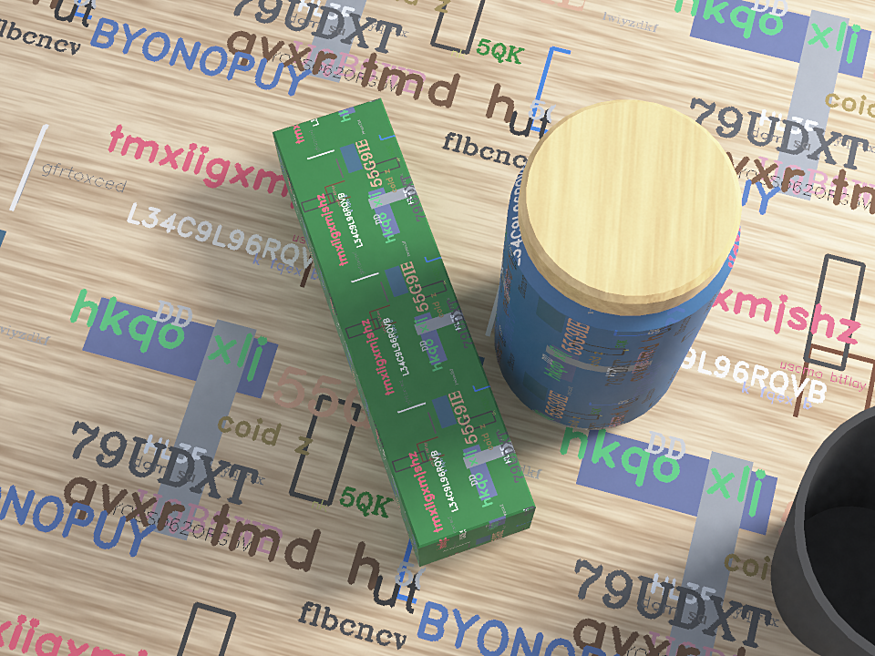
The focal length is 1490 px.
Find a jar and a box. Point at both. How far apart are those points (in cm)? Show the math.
Jar: pixel (612, 261), depth: about 46.1 cm
Box: pixel (404, 333), depth: about 56.7 cm
Difference in the image plane: about 7.1 cm
Depth difference = 56.7 - 46.1 = 10.6 cm
Straight-line distance = sqrt(difference in the image plane^2 + depth difference^2) = sqrt(7.1^2 + 10.6^2) = 12.8 cm
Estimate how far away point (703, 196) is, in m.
0.468
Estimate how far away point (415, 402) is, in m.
0.559
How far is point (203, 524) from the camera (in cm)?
58.7
